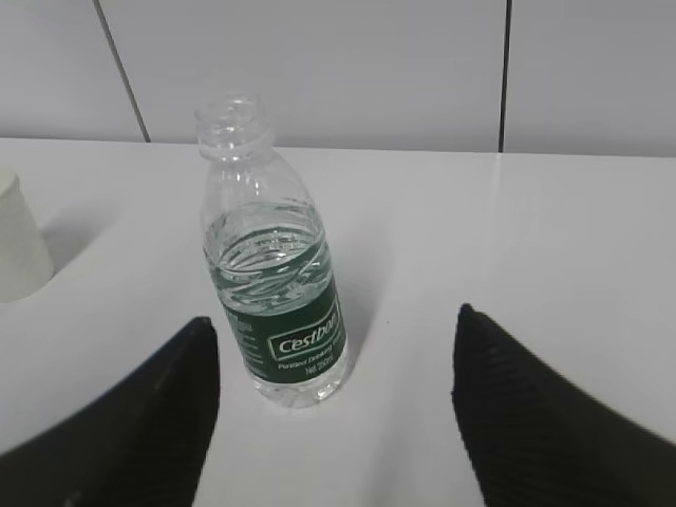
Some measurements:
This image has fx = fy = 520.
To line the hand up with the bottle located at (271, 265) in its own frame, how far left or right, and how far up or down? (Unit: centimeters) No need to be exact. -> Left: 3 centimeters, then down: 4 centimeters
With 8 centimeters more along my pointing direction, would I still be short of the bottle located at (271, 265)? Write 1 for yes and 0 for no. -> 1
